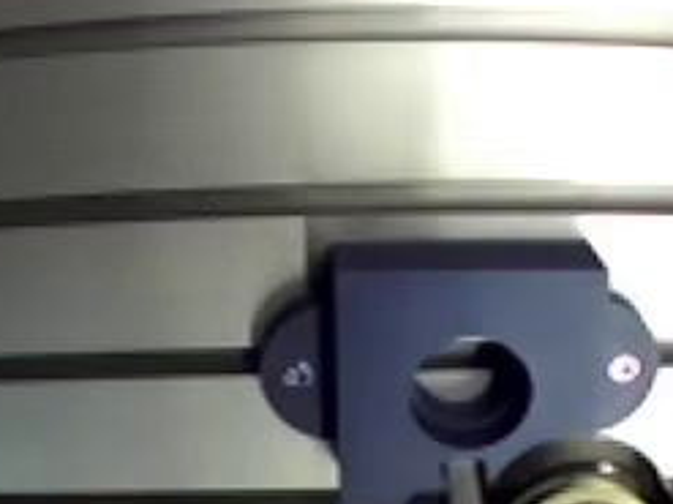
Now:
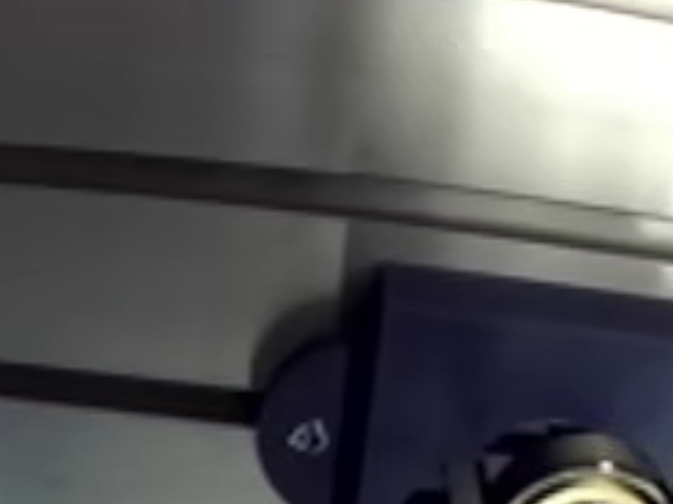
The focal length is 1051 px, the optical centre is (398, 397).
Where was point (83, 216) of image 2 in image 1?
[111, 238]
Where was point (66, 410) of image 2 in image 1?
[115, 381]
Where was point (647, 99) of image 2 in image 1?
[506, 98]
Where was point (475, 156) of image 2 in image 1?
[386, 158]
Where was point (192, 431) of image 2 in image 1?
[211, 383]
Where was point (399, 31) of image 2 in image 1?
[320, 76]
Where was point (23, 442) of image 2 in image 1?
[85, 410]
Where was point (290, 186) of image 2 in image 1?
[258, 196]
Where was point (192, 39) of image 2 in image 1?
[173, 102]
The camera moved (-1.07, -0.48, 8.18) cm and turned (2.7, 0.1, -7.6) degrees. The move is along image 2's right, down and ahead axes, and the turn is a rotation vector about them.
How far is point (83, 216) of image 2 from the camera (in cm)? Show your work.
Match in image 1: (111, 238)
Lens distortion: too large to triangulate
Depth ≈ 20.9 cm
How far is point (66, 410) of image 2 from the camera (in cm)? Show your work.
Match in image 1: (115, 381)
Lens distortion: too large to triangulate
Depth ≈ 22.8 cm
